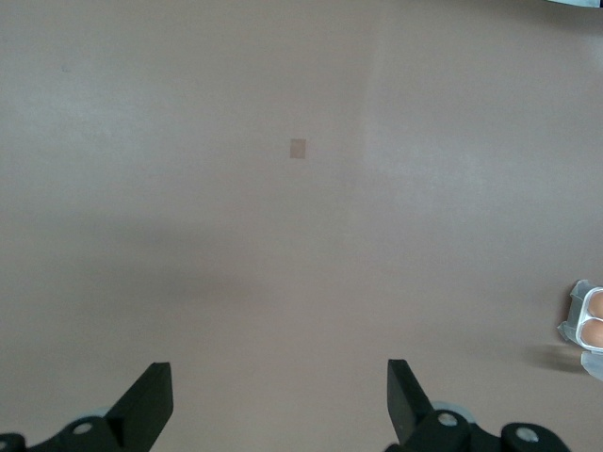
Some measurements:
1. Tell me if point <469, 161> is beyond 40 inches from the camera. (yes/no)
no
2. camera to point <155, 263> distance pls
(in inches) Just the number.
22.6
3. Tell me the distance from the viewpoint to point <304, 77>. (in inches) Just the number.
21.7
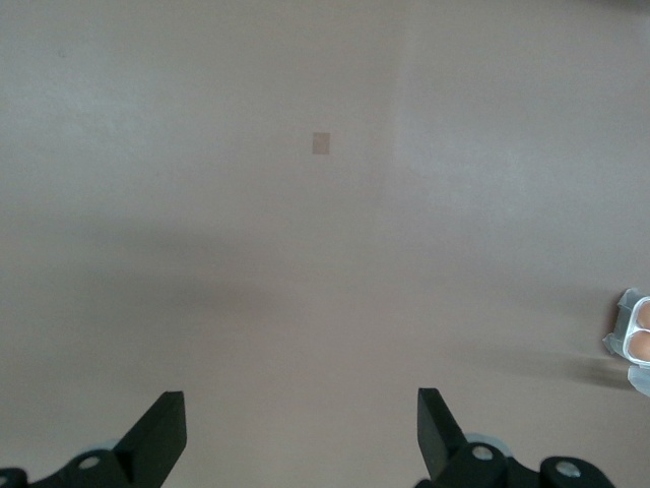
4. Tell me if point <301, 104> is beyond 29 inches from the camera. (yes/no)
no
5. camera to point <154, 390> distance pls
(in inches) Just the number.
23.3
6. Tell me the distance from the viewpoint to point <126, 71>. (in inches) Just the number.
20.9
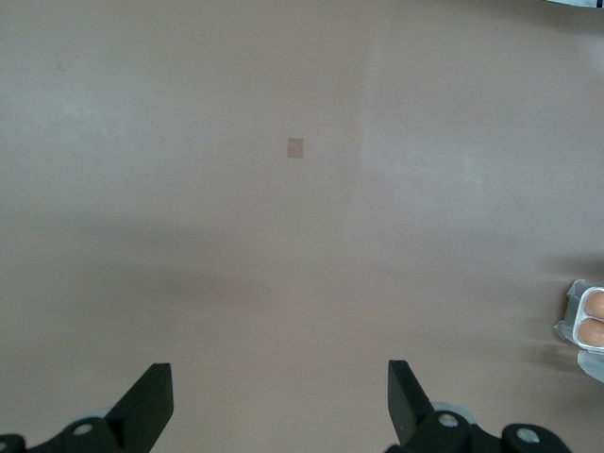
7. Tell me if point <99, 274> is beyond 40 inches from the camera. (yes/no)
no
8. camera to point <361, 97> distance pls
(in inches) Just the number.
21.8
9. Tell me the distance from the viewpoint to point <224, 58>. (in inches) Just the number.
21.5
